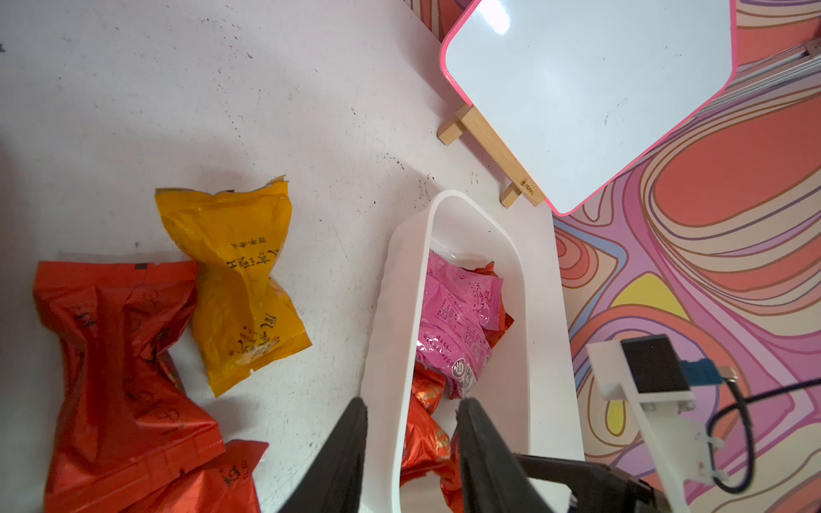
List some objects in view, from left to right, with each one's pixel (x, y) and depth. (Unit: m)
1. red snack packet: [125, 430], 0.113 m
2. red snack packet: [225, 483], 0.127 m
3. yellow snack packet: [243, 322], 0.137 m
4. red snack packet: [426, 446], 0.211 m
5. red snack packet: [428, 386], 0.234 m
6. pink snack packet: [452, 341], 0.232 m
7. wooden stand: [468, 118], 0.328 m
8. pink snack packet: [481, 293], 0.282 m
9. red snack packet: [492, 337], 0.297 m
10. small whiteboard: [577, 92], 0.358 m

